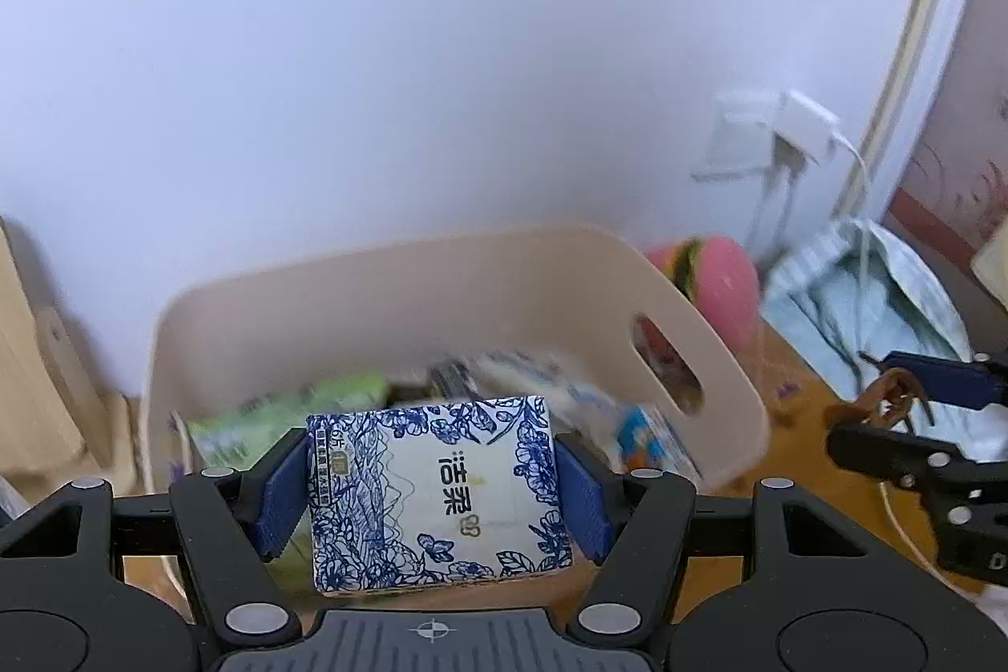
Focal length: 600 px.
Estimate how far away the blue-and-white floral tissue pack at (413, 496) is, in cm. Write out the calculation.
Actual size ≈ 5.5 cm
Edges: (310, 506), (556, 483)
Apparent size = √((556 − 310)² + (506 − 483)²) = 247 px
Depth = focal length × actual size / apparent size = 600 × 5.5 / 247 = 13.4 cm
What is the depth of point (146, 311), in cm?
36.8
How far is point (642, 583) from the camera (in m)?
0.067
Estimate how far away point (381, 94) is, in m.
0.349
